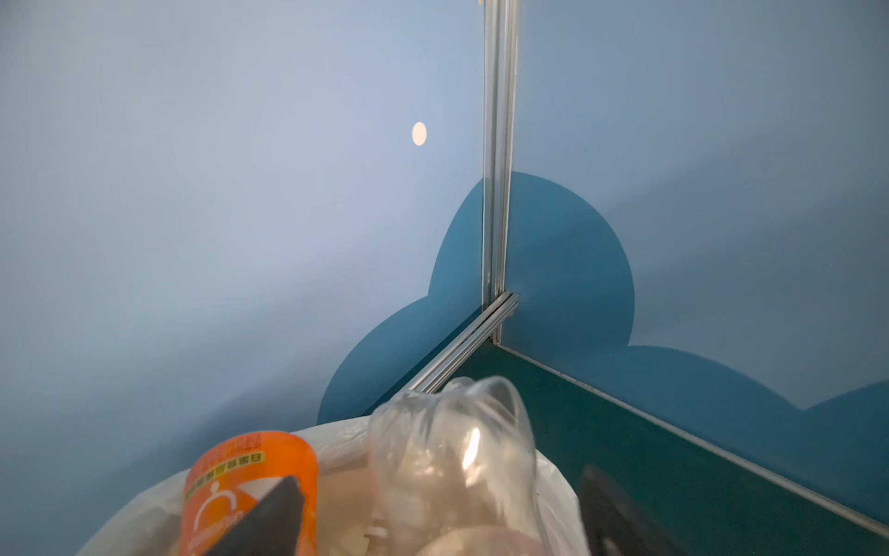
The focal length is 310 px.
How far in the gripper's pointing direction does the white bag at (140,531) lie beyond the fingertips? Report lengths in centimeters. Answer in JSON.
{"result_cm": 2.4}
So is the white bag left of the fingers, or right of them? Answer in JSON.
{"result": "left"}
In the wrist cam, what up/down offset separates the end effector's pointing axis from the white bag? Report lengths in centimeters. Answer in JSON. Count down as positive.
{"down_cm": 7.8}
